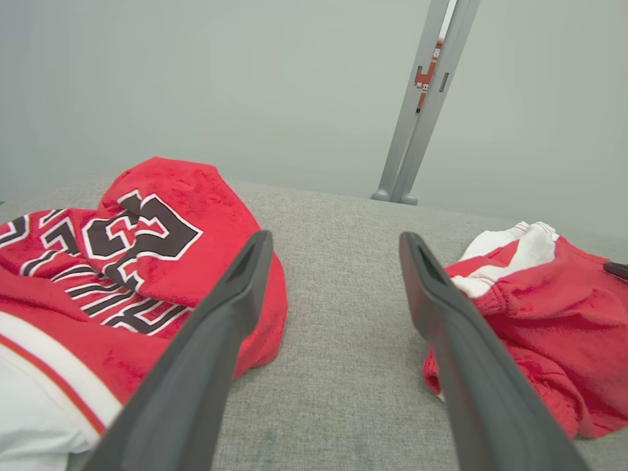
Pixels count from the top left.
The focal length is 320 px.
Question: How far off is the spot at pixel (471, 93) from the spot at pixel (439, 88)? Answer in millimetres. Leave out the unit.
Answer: 65

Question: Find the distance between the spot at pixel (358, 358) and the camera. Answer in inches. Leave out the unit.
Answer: 8

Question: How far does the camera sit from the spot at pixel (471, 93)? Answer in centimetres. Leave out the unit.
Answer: 60

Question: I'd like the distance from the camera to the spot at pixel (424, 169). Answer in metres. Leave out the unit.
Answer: 0.69

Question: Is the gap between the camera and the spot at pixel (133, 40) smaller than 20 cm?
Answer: no

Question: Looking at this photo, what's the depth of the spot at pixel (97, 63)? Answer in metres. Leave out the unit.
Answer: 0.58

